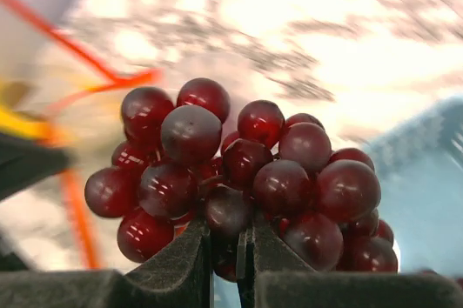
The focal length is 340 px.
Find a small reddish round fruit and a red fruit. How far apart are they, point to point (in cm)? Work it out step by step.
Small reddish round fruit: at (259, 118), depth ≈ 15.1 cm
Red fruit: at (144, 234), depth ≈ 13.4 cm
Gap across the image ≈ 6.6 cm
Depth gap = 15.1 - 13.4 = 1.7 cm
Straight-line distance = sqrt(gap across the image^2 + depth gap^2) = sqrt(6.6^2 + 1.7^2) = 6.8 cm
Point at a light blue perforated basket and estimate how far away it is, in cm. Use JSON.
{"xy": [447, 164], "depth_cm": 32.2}
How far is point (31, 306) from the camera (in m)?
0.032
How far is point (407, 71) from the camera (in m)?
0.366
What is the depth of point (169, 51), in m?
0.507
